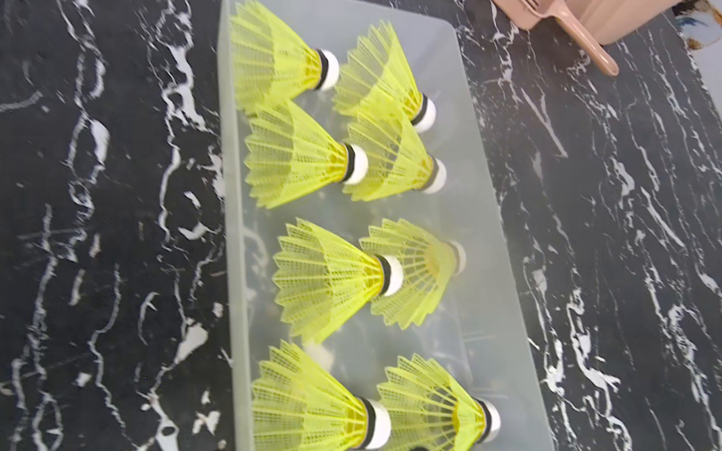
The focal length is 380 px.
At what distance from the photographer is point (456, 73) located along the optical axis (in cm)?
29.5

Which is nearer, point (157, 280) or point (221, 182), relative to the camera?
point (157, 280)

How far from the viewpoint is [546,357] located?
0.312 m

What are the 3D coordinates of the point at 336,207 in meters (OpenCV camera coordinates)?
(-0.020, -0.011, 0.272)

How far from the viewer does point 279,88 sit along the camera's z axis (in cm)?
24.0

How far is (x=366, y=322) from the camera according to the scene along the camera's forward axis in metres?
0.252

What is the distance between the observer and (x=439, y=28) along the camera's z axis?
11.79 inches

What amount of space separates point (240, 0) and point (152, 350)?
0.201 m

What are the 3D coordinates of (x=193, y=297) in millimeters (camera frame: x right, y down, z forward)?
(-99, 40, 212)

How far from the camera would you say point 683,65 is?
23.44 inches

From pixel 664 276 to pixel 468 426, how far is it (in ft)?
1.047

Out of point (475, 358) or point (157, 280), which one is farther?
point (475, 358)

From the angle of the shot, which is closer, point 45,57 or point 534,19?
point 45,57

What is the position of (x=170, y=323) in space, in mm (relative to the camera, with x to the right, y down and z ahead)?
(-109, 52, 202)

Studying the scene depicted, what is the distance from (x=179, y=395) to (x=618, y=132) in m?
0.505

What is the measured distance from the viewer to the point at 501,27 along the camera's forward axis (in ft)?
1.433

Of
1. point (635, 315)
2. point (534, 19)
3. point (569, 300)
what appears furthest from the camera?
point (534, 19)

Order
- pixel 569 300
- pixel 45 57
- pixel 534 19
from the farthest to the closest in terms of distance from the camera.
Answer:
pixel 534 19 > pixel 569 300 > pixel 45 57

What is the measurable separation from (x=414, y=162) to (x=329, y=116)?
8.0 cm

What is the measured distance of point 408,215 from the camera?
0.978 feet

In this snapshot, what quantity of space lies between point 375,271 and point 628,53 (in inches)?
19.97

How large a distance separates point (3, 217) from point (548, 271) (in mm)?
390

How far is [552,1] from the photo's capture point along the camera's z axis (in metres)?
0.456
